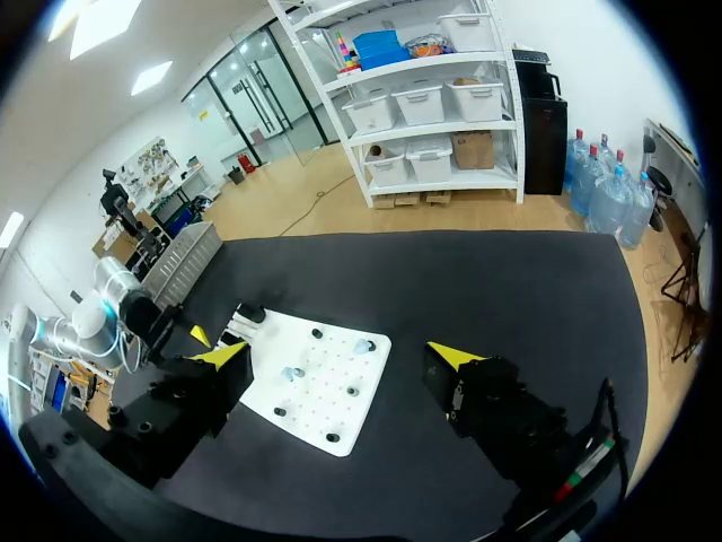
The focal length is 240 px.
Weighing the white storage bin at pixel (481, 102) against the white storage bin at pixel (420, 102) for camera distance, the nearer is the white storage bin at pixel (481, 102).
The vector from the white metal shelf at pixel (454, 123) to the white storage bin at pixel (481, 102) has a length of 0.220 m.
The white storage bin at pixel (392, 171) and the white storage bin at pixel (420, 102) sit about 0.546 m from each other.
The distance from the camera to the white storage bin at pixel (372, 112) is 1.236 m.
